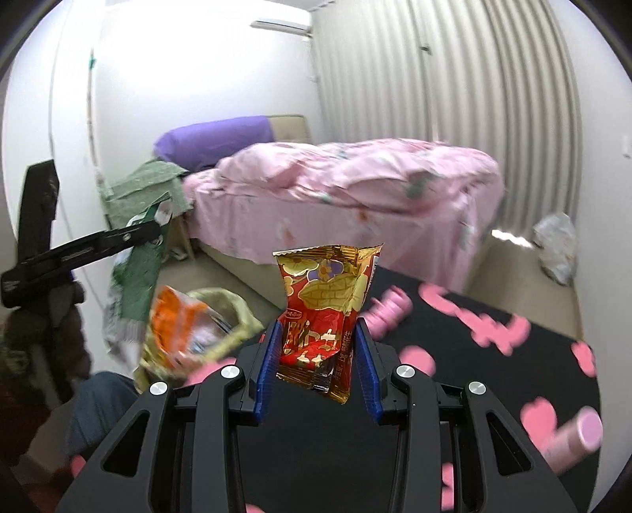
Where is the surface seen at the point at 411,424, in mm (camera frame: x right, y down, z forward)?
(26, 43, 53)

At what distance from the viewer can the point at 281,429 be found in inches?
7.81

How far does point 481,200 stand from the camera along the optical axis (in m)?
0.678

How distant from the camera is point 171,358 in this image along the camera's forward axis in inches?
11.84

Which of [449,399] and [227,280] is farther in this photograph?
[227,280]

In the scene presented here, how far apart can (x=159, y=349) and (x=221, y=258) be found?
1234 mm

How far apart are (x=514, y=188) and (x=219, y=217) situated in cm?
220.8

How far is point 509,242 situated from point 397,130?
4.870 ft

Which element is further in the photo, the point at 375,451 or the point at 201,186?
the point at 201,186

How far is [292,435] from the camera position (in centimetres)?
19.3

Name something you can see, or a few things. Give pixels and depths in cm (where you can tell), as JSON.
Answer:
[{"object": "curtain", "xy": [454, 79], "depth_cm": 138.6}, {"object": "purple pillow", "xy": [213, 140], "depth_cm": 177.5}, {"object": "pink quilt", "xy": [348, 186], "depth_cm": 54.6}, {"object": "carton", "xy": [138, 272], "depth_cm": 18.4}, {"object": "open yellowish bag", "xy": [233, 320]}, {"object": "crumpled clear bag", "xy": [557, 245]}]

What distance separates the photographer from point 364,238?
57.1 centimetres

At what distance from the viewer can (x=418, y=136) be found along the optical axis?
1940 millimetres

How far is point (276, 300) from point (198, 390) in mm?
1030

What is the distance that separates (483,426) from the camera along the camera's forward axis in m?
0.046

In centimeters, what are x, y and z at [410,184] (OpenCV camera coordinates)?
(17.3, -14.9, 41.0)

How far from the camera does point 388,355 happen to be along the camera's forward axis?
9.0 centimetres
